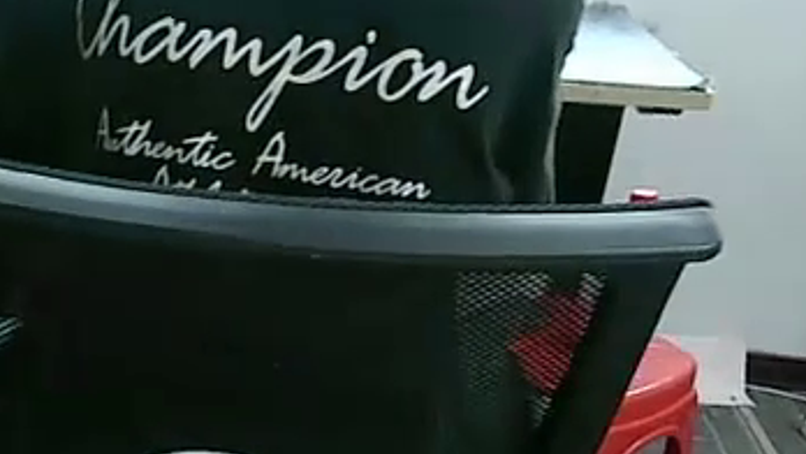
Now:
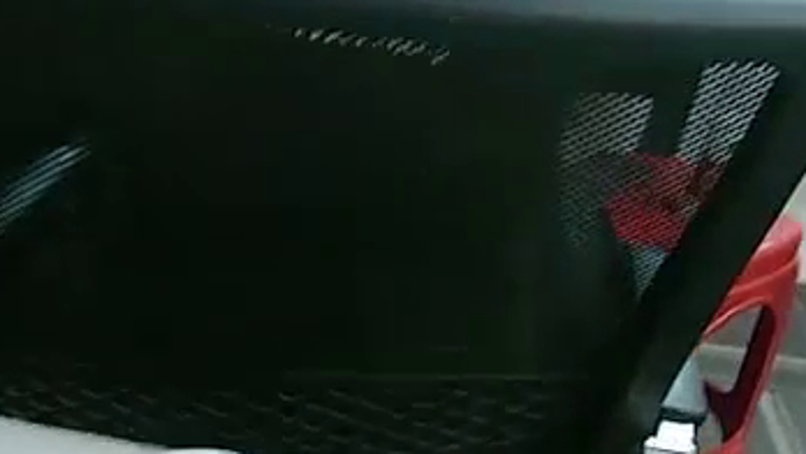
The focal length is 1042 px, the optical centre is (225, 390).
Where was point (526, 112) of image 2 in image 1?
[405, 308]
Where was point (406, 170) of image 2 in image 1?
[305, 356]
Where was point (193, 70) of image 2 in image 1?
[111, 279]
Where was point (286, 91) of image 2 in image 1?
[194, 294]
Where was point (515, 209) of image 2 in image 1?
[404, 387]
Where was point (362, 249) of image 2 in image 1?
[272, 423]
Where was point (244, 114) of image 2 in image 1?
[158, 313]
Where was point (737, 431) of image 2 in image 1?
out of view
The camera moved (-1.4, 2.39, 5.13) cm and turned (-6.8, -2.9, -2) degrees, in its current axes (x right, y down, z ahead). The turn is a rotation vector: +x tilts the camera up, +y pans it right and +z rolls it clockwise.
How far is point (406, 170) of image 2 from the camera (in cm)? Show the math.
Match in image 1: (305, 356)
Lens distortion: small
Without the rotation = (305, 356) rotated by (6.8, 2.9, 2) degrees = (363, 234)
Shift in y = 234 − 170 = 64 px
Pixels from centre = 234 − 390 = -156 px
Depth = (focal length × move down − pixels from centre × move ahead) / shift = (1042 × 2.39 − (-156) × 5.13) / 64 = (2490.38 − (-800.28)) / 64 = 3290.66 / 64 = 51.4 cm
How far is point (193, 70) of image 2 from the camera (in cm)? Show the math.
Match in image 1: (111, 279)
Lens distortion: small
Without the rotation = (111, 279) rotated by (6.8, 2.9, 2) degrees = (169, 149)
Shift in y = 149 − 70 = 79 px
Pixels from centre = 149 − 390 = -241 px
Depth = (focal length × move down − pixels from centre × move ahead) / shift = (1042 × 2.39 − (-241) × 5.13) / 79 = (2490.38 − (-1236.33)) / 79 = 3726.71 / 79 = 47.2 cm
